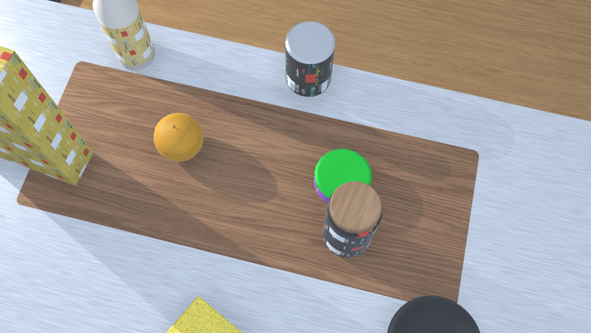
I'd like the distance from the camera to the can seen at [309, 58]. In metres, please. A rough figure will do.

0.88 meters

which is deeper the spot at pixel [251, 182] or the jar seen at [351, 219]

the spot at pixel [251, 182]

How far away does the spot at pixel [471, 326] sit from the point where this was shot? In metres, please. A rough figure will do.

0.83 meters

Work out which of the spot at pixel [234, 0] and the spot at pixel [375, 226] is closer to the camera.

the spot at pixel [375, 226]

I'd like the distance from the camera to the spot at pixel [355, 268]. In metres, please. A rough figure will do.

0.88 meters

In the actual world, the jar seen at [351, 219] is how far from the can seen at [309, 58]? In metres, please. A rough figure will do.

0.26 meters

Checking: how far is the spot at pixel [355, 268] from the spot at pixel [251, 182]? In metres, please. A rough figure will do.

0.20 meters

